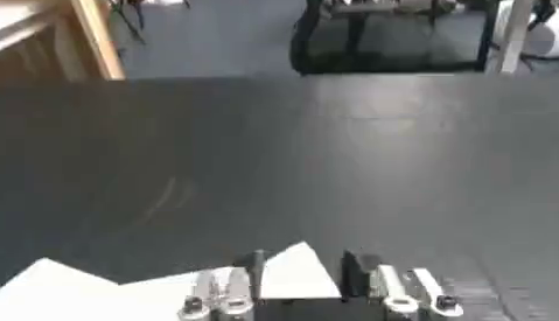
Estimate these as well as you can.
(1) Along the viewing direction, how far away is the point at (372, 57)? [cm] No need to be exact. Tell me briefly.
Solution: From the lens, the point at (372, 57) is about 142 cm away.
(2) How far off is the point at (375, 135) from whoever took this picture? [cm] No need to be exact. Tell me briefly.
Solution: The depth of the point at (375, 135) is 33 cm.
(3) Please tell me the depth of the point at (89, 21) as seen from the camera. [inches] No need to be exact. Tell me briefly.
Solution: Along the camera's viewing axis, the point at (89, 21) is 38 in out.
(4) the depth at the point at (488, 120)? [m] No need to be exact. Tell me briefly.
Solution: The distance between the lens and the point at (488, 120) is 0.34 m.
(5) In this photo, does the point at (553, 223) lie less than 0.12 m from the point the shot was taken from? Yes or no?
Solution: No
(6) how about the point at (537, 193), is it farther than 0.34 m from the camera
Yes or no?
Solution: No
